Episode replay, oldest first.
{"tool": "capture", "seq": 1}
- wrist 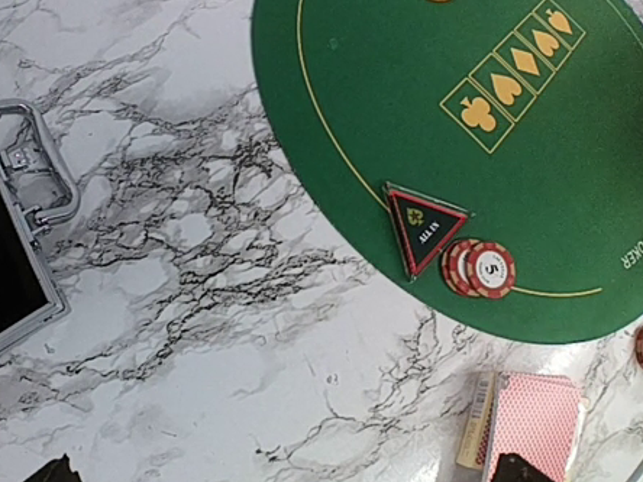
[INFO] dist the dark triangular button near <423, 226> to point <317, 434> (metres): 0.155
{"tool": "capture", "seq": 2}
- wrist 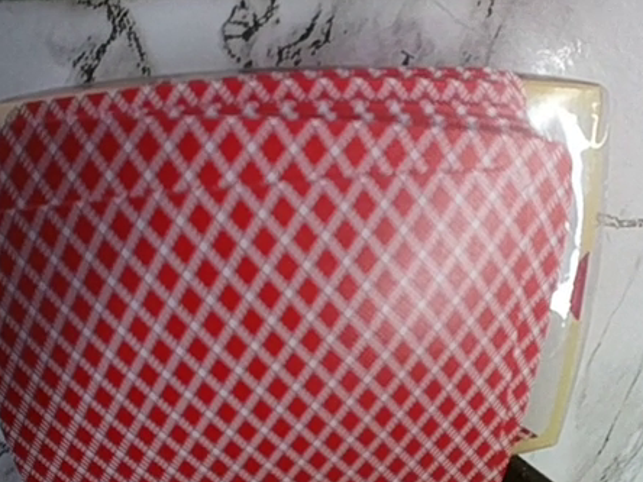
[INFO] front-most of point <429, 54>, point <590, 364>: point <429, 54>
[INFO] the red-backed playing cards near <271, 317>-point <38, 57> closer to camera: red-backed playing cards near <271, 317>
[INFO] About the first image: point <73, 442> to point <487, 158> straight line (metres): 0.355
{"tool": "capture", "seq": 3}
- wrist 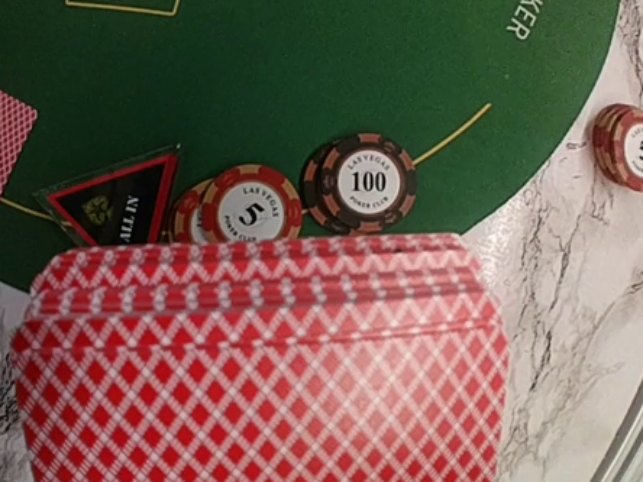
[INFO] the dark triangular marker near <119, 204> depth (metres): 0.191
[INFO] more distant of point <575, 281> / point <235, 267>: point <575, 281>
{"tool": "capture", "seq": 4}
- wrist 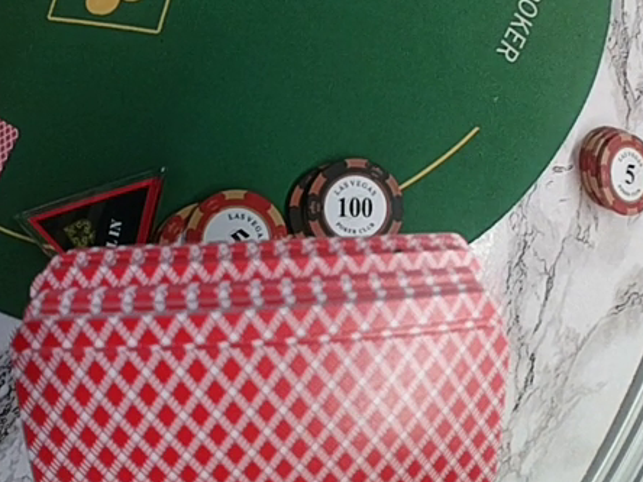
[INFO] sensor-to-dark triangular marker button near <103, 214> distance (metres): 0.186
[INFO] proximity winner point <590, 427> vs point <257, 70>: point <257, 70>
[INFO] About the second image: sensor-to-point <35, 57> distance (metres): 0.070
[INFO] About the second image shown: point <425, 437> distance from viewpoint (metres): 0.055
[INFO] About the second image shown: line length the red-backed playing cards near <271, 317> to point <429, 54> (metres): 0.056
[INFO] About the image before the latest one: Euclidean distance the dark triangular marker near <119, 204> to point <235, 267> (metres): 0.149
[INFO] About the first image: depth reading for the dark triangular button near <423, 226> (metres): 0.332
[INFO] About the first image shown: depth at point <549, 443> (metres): 0.280
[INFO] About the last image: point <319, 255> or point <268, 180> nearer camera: point <319, 255>
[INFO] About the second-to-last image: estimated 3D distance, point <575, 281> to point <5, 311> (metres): 0.274
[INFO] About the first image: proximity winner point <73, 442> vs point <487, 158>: point <73, 442>
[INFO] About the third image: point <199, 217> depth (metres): 0.191
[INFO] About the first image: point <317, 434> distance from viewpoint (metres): 0.289
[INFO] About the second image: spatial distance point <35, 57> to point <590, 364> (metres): 0.132
